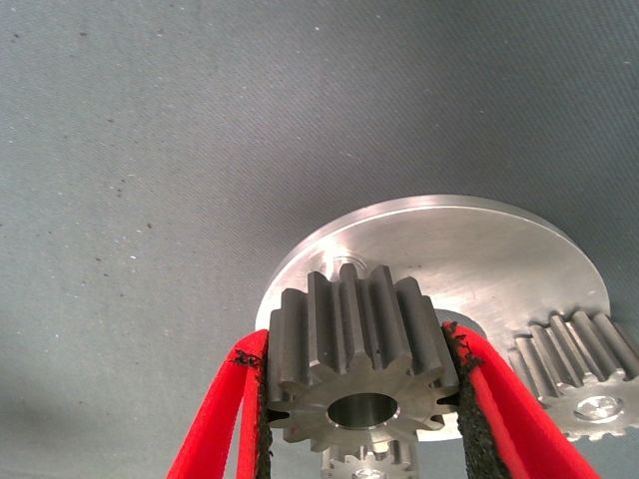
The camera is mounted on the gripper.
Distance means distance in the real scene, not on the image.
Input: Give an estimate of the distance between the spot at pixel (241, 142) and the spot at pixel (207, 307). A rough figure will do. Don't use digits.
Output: eight centimetres
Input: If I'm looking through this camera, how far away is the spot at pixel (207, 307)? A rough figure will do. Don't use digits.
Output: sixteen centimetres
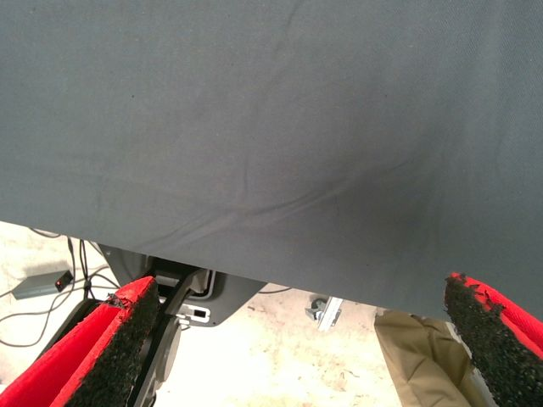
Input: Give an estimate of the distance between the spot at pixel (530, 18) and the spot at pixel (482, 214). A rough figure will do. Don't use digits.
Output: fifteen centimetres
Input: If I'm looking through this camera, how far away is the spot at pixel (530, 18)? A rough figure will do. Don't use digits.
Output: twenty-two centimetres
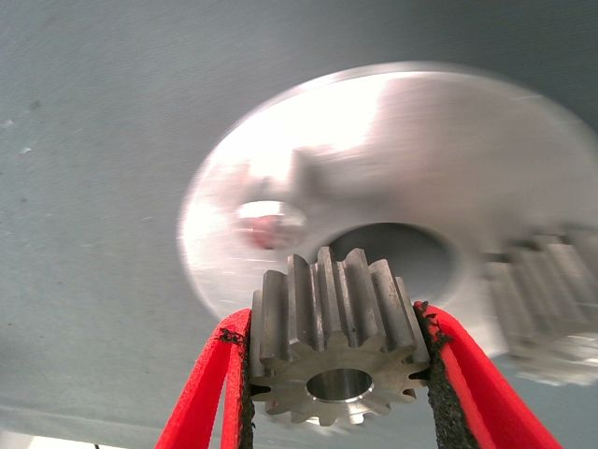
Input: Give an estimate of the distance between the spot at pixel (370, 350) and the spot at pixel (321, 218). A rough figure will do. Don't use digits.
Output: five centimetres
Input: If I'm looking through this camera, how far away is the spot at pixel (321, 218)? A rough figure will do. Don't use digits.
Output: twelve centimetres
